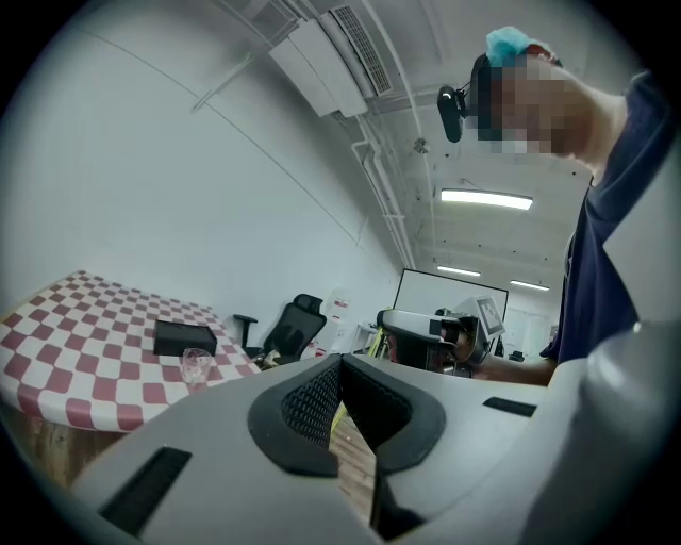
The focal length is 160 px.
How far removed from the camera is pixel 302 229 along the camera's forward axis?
5.597 feet

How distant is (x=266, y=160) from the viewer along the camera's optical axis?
3.917 ft

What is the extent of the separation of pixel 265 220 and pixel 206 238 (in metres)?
0.529

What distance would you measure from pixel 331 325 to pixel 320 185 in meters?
1.781

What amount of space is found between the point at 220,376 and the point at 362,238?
105.68 inches

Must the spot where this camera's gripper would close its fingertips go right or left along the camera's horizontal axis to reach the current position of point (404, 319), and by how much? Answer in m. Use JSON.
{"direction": "right", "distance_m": 0.075}

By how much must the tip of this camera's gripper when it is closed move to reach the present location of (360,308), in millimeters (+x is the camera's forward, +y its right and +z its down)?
(3099, 408, 666)

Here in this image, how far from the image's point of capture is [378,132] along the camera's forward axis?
57.23 inches

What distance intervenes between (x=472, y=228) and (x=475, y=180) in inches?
63.78

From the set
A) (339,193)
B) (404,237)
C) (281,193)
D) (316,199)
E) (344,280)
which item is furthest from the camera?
(404,237)

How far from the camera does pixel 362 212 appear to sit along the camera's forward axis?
2653 mm

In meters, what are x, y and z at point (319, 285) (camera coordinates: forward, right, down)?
(2.104, -0.265, 0.171)

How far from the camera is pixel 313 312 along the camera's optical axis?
4.992ft

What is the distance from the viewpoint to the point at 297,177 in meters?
1.501

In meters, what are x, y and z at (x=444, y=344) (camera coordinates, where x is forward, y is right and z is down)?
(0.175, 0.134, 0.092)

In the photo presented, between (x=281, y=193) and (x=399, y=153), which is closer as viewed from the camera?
(x=281, y=193)

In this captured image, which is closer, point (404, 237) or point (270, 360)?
point (270, 360)

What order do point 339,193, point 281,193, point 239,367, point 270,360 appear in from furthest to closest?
1. point 339,193
2. point 281,193
3. point 270,360
4. point 239,367

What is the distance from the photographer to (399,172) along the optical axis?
218.0cm

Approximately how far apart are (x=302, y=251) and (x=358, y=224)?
1248 mm

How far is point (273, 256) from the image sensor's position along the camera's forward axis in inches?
58.38

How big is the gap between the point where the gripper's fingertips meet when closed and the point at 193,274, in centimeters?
134.4

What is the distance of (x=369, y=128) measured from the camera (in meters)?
1.394

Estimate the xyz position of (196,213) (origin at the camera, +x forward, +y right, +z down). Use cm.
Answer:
(86.6, -100.7, -41.9)

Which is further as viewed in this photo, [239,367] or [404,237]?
[404,237]

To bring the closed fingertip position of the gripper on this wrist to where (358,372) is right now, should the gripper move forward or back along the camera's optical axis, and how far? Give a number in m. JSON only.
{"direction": "back", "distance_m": 0.026}

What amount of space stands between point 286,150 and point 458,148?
2.367 m
